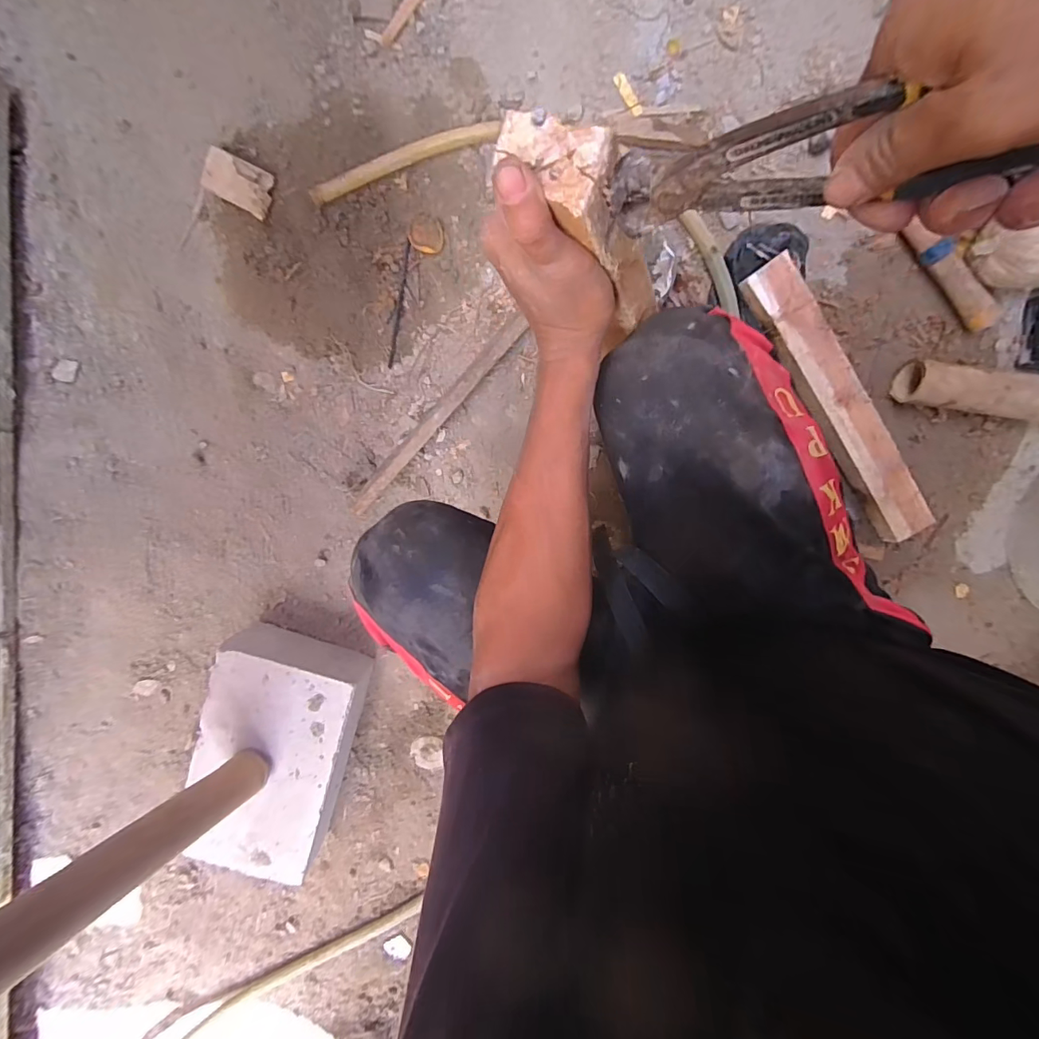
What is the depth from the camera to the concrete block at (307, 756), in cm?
70.0
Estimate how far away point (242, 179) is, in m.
0.633
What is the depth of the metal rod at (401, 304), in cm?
66.2
